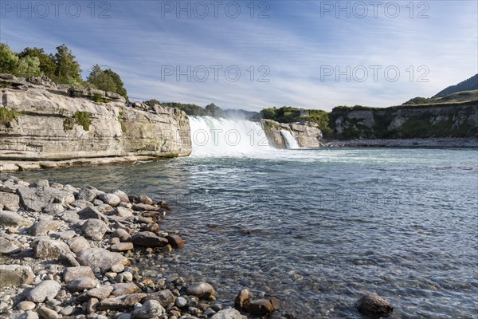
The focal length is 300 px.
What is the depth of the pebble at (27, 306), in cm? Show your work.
Edge pixels: (16, 307), (35, 304)
True size ≈ 33.6 cm
Size in the image = √((35 - 16)² + (307 - 304)²) = 19 px
Distance from the camera = focal length · true size / size in the image = 300 · 33.6 / 19 = 530.5 cm
